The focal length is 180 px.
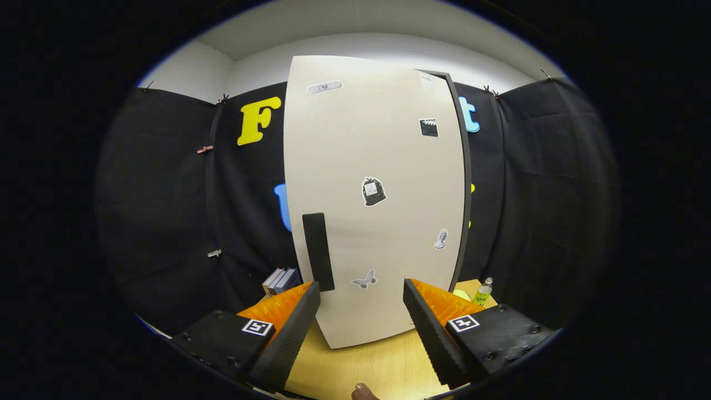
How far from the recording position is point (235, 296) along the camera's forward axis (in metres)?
0.816

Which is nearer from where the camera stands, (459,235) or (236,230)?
(459,235)

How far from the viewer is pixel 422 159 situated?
0.294 metres

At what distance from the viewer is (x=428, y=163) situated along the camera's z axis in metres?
0.299

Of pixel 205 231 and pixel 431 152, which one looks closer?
pixel 431 152

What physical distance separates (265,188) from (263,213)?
0.451 feet

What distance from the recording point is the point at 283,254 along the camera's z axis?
32.05 inches

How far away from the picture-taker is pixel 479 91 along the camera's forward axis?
2.571ft

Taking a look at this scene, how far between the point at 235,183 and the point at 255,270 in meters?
0.543

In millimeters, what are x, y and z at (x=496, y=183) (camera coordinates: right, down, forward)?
(838, -171, 888)

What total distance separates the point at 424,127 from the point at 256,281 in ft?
3.685

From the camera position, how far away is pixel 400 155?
0.914 ft

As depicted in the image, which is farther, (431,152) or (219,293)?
(219,293)

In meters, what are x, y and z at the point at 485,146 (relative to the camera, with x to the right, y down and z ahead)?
(0.755, -0.417, 0.851)

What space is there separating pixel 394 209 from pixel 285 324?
0.245 metres

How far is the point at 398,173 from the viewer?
0.282 meters

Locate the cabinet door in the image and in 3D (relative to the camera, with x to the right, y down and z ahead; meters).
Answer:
(377, 211), at (0.027, 0.007, 0.280)

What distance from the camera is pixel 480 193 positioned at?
906 mm
